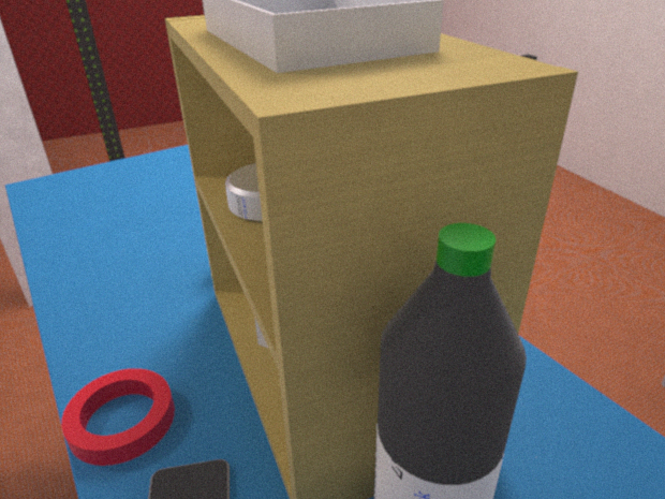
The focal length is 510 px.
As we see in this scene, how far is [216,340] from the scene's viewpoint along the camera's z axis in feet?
2.197

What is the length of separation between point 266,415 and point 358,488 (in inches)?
5.10

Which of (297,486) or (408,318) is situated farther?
(297,486)

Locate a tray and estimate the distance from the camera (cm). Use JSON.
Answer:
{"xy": [324, 28], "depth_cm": 34.1}

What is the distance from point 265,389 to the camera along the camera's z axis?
1.892ft

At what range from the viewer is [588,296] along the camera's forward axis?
6.498ft

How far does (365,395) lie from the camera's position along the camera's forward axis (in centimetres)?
40.3

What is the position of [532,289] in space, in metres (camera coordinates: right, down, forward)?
(0.790, 0.157, 2.029)

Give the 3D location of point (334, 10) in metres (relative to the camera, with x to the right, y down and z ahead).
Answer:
(0.001, -0.157, 0.338)

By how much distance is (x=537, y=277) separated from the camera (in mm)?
2095

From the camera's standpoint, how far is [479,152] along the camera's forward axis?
328 millimetres

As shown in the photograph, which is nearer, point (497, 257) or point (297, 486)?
point (497, 257)

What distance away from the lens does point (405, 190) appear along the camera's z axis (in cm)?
31.9

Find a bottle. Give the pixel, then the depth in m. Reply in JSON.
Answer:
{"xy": [447, 383], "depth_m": 0.282}

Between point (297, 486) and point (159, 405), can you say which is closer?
point (297, 486)

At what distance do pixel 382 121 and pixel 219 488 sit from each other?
379 mm

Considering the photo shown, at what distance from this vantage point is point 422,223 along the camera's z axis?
338mm

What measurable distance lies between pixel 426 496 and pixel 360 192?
20.1 centimetres

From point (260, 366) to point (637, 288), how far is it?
1911 millimetres
